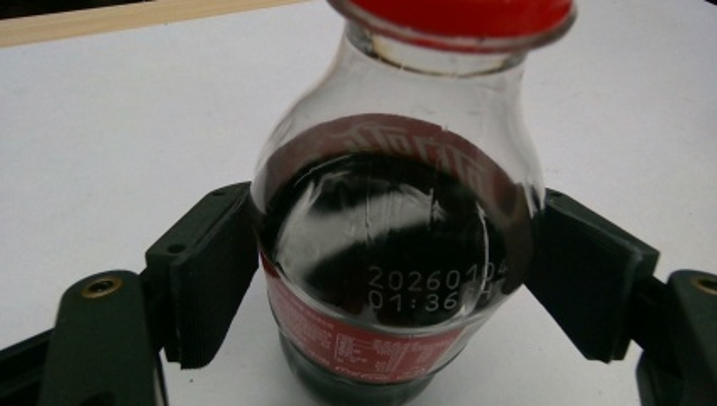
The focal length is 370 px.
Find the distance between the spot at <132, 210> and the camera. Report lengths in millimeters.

approx. 190 millimeters

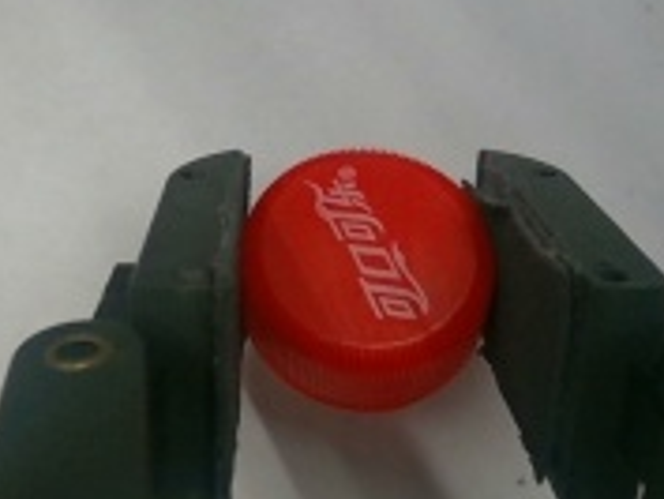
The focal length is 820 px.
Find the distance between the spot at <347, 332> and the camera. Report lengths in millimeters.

approx. 80 millimeters

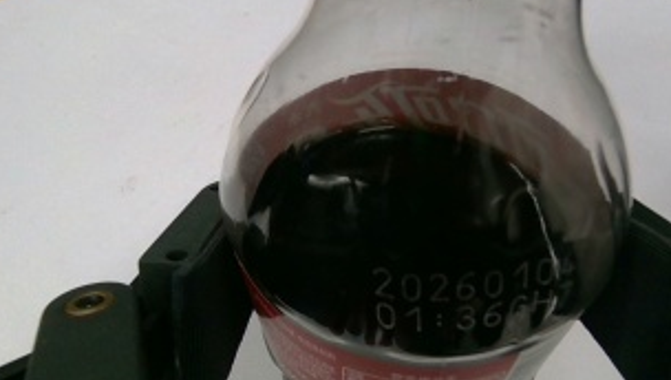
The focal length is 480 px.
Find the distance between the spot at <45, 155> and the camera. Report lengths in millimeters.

approx. 272 millimeters

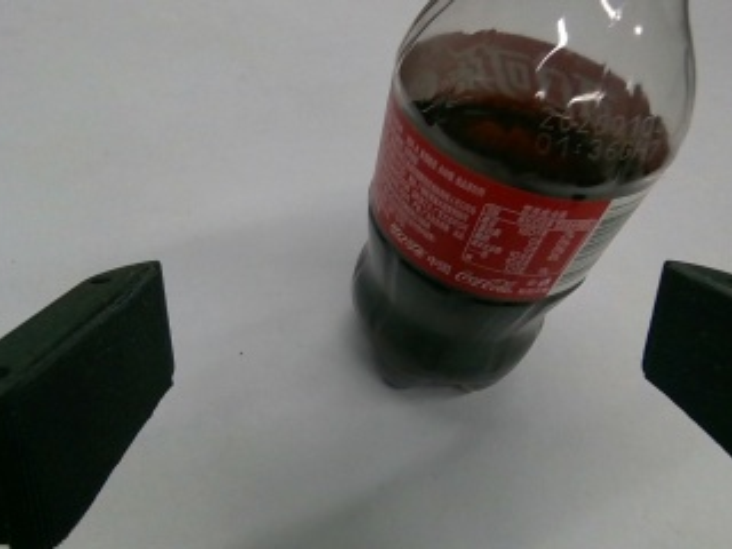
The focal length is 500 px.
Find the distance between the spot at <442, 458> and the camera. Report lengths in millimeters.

approx. 153 millimeters

